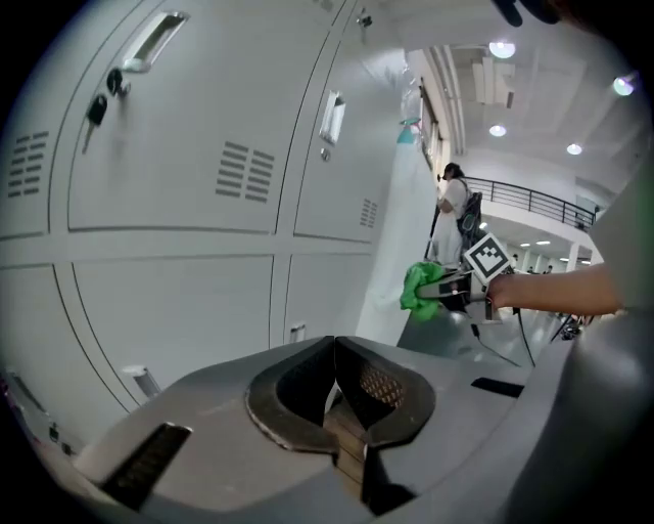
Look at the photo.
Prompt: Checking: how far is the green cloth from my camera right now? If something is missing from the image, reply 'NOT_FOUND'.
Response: 30.2 cm.

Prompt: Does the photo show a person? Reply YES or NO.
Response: YES.

